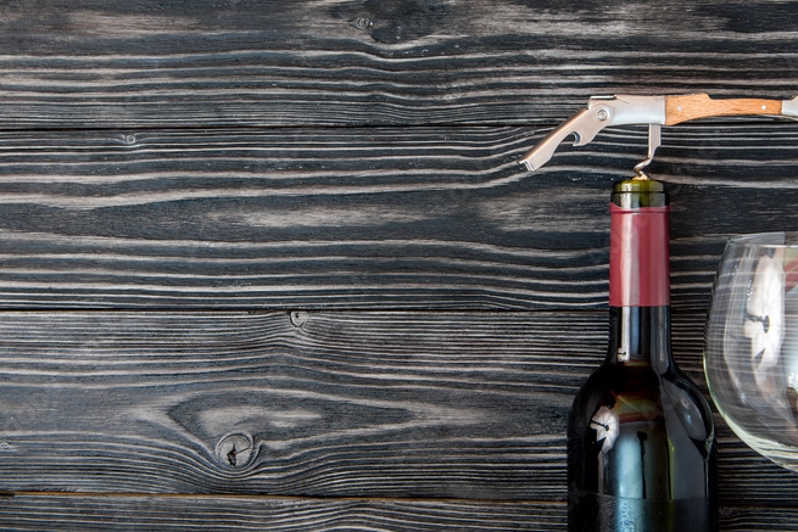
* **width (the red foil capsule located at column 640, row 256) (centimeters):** 2.9
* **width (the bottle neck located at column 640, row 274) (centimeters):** 2.9
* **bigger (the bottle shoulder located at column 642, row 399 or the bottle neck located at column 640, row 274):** bottle neck
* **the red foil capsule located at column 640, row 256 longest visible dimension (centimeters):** 4.8
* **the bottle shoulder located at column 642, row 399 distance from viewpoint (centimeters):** 47.5
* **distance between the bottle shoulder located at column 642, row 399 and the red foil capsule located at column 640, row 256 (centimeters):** 7.3
